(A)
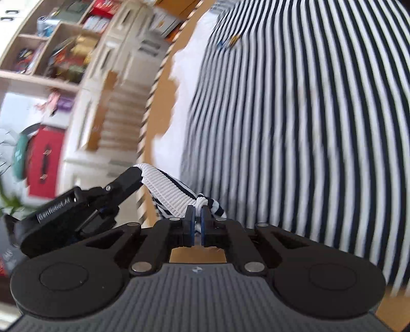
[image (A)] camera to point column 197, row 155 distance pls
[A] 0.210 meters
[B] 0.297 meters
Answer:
[B]
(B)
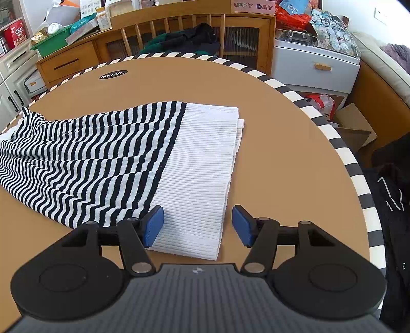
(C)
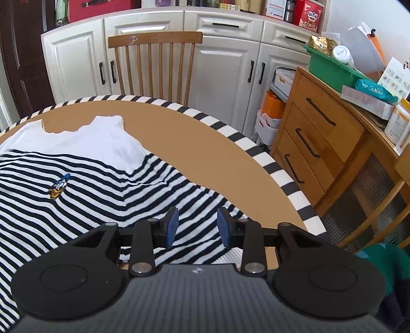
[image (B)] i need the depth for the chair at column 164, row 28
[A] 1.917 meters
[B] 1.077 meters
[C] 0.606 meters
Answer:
[C]
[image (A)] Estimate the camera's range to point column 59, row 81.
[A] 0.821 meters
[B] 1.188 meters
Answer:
[A]
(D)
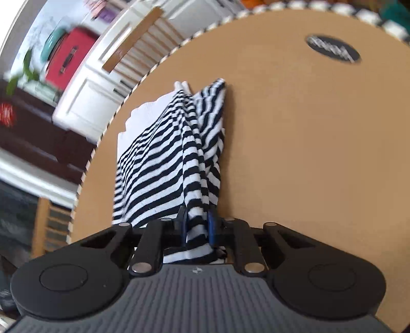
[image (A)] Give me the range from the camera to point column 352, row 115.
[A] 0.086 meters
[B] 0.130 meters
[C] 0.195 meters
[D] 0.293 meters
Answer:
[B]
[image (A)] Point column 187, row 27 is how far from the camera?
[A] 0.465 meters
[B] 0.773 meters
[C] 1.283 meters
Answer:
[A]
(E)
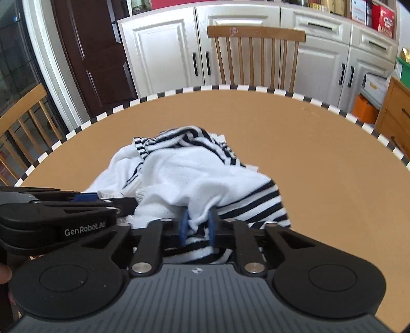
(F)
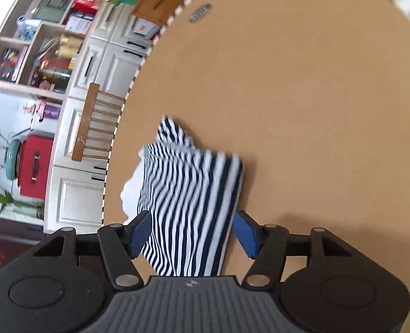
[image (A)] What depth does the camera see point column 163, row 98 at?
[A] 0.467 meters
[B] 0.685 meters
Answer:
[A]
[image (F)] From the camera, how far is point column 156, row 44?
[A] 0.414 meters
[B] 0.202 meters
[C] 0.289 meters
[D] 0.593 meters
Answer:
[D]
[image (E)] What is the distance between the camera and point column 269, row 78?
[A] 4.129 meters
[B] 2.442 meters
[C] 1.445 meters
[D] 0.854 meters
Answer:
[D]
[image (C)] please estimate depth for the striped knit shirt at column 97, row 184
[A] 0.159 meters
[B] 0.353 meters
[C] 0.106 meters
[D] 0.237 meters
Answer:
[D]
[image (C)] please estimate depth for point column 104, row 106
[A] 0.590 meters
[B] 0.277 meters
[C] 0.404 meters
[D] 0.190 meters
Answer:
[C]
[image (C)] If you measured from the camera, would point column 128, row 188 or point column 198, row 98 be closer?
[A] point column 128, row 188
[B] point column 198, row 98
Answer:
[A]
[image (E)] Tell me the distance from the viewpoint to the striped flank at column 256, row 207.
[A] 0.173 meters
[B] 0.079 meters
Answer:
[A]
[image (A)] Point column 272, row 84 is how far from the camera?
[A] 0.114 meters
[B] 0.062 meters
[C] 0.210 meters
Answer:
[C]
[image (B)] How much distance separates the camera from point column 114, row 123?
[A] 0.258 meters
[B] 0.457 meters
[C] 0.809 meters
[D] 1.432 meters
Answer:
[A]
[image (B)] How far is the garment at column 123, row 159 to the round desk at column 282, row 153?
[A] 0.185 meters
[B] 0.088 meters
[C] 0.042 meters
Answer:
[A]
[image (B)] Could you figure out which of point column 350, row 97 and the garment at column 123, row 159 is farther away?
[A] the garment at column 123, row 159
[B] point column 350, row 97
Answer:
[B]
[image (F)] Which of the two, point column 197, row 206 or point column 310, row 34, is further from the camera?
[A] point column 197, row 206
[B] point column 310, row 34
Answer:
[A]
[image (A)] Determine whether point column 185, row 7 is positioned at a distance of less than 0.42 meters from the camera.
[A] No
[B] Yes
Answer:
[A]
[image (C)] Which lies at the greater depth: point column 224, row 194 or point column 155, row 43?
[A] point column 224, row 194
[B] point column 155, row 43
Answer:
[B]
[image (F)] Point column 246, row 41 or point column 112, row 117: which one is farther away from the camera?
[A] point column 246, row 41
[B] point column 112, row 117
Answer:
[B]
